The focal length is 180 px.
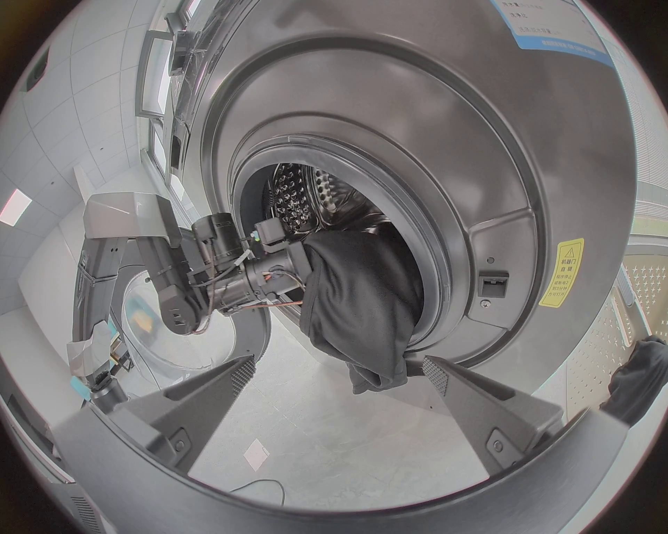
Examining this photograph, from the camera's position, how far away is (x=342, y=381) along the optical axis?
1.782 ft

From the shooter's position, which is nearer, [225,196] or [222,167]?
[222,167]

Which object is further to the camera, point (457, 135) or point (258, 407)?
point (258, 407)

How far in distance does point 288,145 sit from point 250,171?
6.7cm

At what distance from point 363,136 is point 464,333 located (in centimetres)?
19.3

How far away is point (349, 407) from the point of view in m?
0.46

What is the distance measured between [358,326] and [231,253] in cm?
15.6

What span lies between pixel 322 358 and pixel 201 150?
61.0cm

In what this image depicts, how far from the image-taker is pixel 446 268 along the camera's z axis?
4.71 inches

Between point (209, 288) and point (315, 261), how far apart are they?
0.13 metres

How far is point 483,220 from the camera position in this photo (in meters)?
0.09

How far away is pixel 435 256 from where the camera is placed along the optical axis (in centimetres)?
11.9

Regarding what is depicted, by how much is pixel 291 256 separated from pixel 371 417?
20.22 inches

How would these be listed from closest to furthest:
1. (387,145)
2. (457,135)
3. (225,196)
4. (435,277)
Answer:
(457,135), (387,145), (435,277), (225,196)

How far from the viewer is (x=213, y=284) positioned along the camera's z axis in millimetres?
182

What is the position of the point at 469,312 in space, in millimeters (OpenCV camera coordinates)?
(117, 40, 132)

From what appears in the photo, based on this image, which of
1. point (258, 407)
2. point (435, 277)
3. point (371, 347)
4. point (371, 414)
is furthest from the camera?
point (258, 407)

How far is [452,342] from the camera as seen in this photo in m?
0.17

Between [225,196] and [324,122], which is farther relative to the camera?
[225,196]

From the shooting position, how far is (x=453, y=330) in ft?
0.51

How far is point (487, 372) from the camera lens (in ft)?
0.50

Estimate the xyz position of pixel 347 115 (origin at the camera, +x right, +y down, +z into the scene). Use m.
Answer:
(0.008, -0.094, 0.092)

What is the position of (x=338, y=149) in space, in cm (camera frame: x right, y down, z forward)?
(0.3, -7.8, 10.7)
